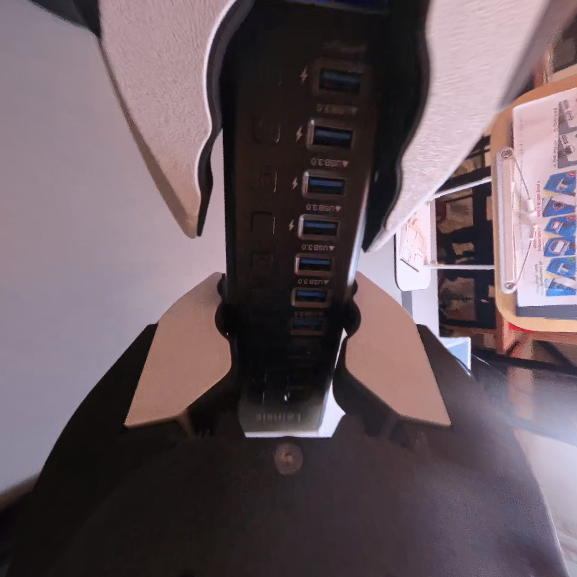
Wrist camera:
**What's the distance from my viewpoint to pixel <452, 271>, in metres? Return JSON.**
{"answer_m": 2.156}

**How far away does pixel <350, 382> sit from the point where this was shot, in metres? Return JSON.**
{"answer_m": 0.070}

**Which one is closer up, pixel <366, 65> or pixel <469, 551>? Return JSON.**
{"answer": "pixel <469, 551>"}

